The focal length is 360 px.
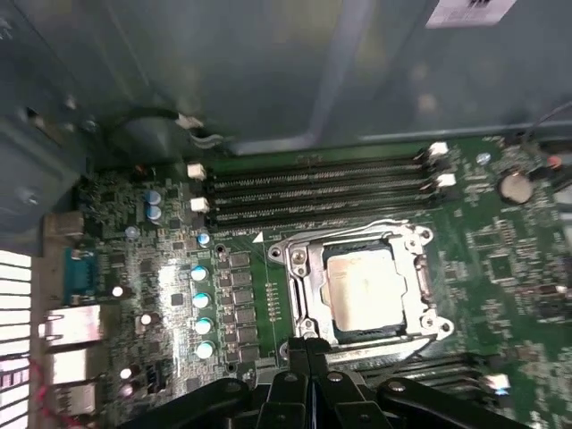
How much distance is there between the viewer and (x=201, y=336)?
19.6 cm

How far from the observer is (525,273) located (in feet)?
0.722

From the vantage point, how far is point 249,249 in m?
0.210

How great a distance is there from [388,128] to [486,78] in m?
0.058

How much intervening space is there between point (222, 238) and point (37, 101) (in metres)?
0.111

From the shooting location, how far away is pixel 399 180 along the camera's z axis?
0.226 meters

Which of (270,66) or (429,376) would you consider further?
(429,376)

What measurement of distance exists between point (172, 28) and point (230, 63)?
28mm

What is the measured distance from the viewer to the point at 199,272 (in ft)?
0.644

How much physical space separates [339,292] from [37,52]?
0.172 m

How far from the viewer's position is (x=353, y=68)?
0.154 m

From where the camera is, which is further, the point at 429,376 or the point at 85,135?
the point at 429,376

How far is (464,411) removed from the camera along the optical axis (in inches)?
3.70

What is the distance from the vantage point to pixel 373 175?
224mm

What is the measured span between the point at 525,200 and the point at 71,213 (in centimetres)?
26.8

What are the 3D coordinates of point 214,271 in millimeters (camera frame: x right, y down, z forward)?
(-40, 31, 205)

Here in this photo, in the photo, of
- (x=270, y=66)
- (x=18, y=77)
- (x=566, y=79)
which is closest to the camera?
(x=18, y=77)

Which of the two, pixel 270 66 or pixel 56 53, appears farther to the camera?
pixel 270 66

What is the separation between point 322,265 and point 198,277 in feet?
0.228

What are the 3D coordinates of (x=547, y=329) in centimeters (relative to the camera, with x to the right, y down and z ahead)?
(16.0, 6.7, 21.3)

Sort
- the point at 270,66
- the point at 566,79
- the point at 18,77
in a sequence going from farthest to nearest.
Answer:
the point at 566,79
the point at 270,66
the point at 18,77

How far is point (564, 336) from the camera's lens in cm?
21.3

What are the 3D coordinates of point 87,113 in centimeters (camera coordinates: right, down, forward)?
(-8.8, -4.7, 15.8)
